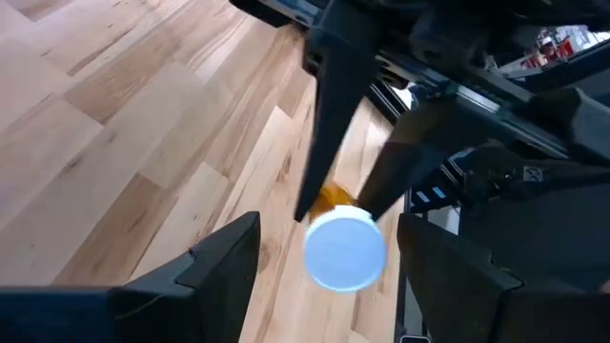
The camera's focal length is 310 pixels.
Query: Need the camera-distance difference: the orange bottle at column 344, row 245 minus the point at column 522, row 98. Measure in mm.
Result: -30 mm
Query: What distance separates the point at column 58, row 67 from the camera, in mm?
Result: 260 mm
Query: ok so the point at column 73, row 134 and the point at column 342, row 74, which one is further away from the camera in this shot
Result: the point at column 73, row 134
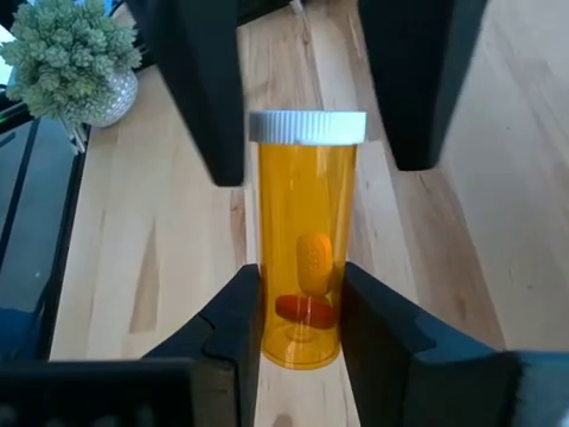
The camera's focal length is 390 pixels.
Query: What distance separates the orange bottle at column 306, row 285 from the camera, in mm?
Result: 90 mm
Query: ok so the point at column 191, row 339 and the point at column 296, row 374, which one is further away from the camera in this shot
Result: the point at column 296, row 374
